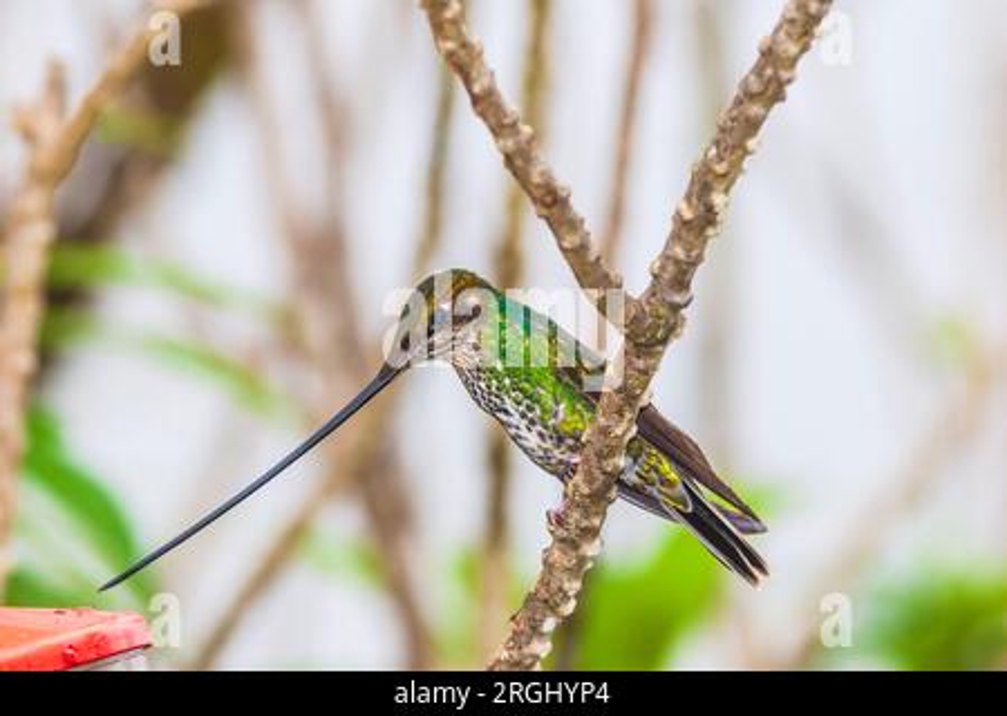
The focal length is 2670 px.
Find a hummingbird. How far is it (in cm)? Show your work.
Location: (533, 412)
Edge pixels: (381, 368), (761, 524)
Size in pixels = sqrt((761 - 381)^2 + (524 - 368)^2) = 411 px
True size ≈ 10.3 cm
Depth = focal length * true size / size in pixels = 2670 * 10.3 / 411 = 66.9 cm
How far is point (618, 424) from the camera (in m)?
0.625
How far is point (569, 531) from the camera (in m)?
0.626
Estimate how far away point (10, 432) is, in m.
0.945
